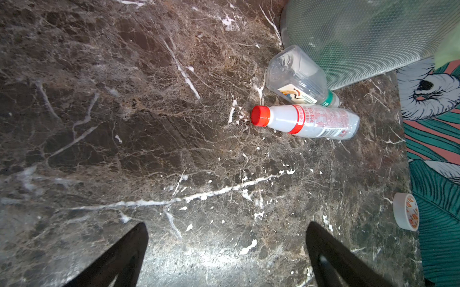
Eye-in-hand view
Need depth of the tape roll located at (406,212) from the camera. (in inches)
17 inches.
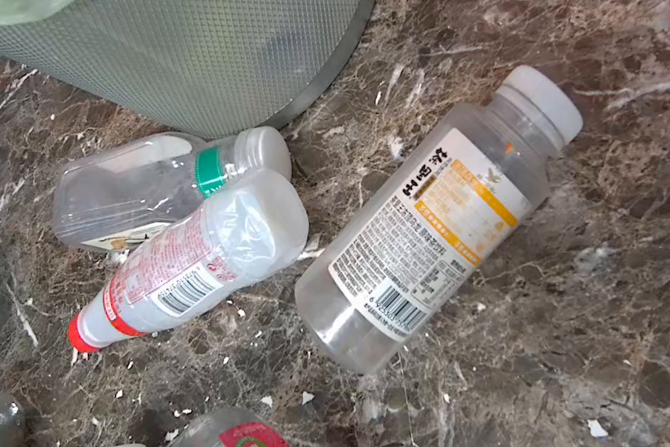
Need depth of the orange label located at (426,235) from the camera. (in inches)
9 inches.
